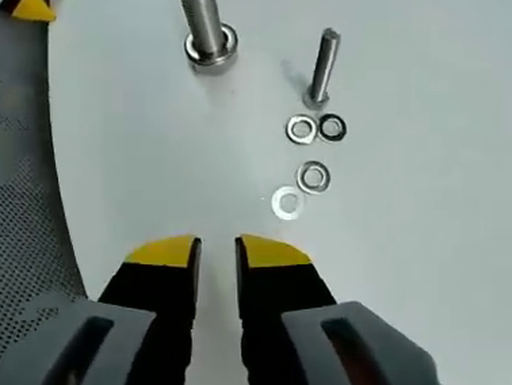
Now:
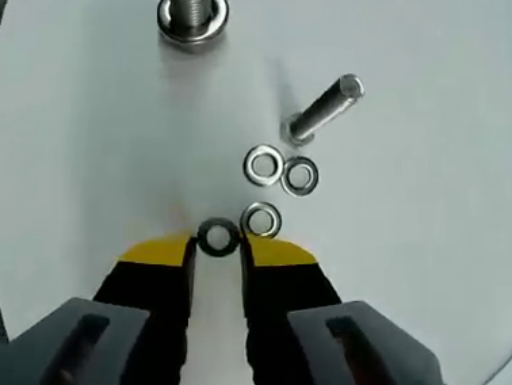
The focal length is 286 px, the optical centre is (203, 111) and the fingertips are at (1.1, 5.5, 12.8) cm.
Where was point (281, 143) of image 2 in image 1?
[308, 111]
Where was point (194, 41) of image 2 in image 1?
[217, 61]
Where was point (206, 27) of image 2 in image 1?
[224, 50]
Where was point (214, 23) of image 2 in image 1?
[229, 46]
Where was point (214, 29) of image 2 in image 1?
[230, 49]
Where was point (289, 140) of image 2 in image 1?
[313, 106]
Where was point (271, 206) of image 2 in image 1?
[317, 162]
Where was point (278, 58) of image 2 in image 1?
[286, 58]
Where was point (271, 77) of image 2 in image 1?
[283, 71]
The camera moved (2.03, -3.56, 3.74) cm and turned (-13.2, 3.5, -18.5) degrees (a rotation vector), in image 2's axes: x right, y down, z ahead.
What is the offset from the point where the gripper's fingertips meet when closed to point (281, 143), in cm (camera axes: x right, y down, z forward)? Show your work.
In image 1: (308, 111)
Lens distortion: small
Without the rotation = (308, 111) rotated by (13.2, -3.5, 18.5) degrees = (295, 77)
Disparity in y = 77 − 143 = -66 px
Pixels from centre = 77 − 111 = -34 px
Depth = (focal length × move down − pixels from centre × move ahead) / disparity = (286 × (-3.56) − (-34) × 3.74) / (-66) = (-1018.16 − (-127.16)) / (-66) = -891 / (-66) = 13.5 cm
Right of the camera = (x − centre x) × depth / focal length = (281 − 203) × 13.5 / 286 = 3.7 cm
Down from the camera = (y − centre y) × depth / focal length = (143 − 111) × 13.5 / 286 = 1.5 cm
From the fingertips = (right, down, depth) − fingertips = (3.7, 1.5, 13.5) − (1.1, 5.5, 12.8) = (2.6, -4.0, 0.7) cm
Between the fingers? no
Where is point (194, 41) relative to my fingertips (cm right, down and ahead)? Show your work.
In image 1: (217, 61)
Lens distortion: small
Without the rotation = (217, 61) rotated by (13.2, -3.5, 18.5) degrees = (227, -5)
Disparity in y = -5 − 41 = -46 px
Pixels from centre = -5 − 111 = -116 px
Depth = (focal length × move down − pixels from centre × move ahead) / disparity = (286 × (-3.56) − (-116) × 3.74) / (-46) = (-1018.16 − (-433.84)) / (-46) = -584.32 / (-46) = 12.7 cm
Right of the camera = (x − centre x) × depth / focal length = (194 − 203) × 12.7 / 286 = -0.4 cm
Down from the camera = (y − centre y) × depth / focal length = (41 − 111) × 12.7 / 286 = -3.1 cm
From the fingertips = (right, down, depth) − fingertips = (-0.4, -3.1, 12.7) − (1.1, 5.5, 12.8) = (-1.5, -8.6, -0.1) cm
Between the fingers? no
